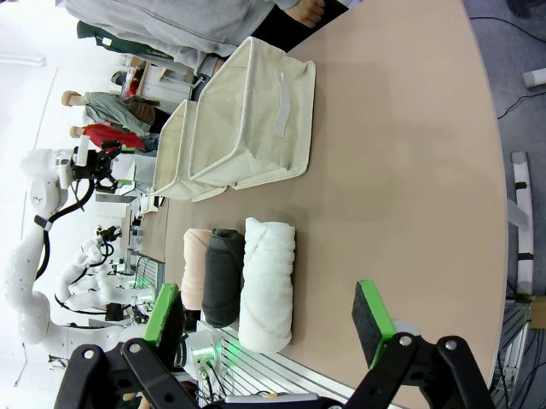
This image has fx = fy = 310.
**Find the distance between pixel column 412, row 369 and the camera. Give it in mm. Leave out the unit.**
92

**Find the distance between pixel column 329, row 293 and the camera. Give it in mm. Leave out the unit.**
430

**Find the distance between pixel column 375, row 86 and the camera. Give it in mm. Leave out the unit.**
401

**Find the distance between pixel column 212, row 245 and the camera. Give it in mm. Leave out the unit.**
631

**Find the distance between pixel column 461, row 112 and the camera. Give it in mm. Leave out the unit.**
288

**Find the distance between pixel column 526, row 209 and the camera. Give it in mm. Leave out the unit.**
825

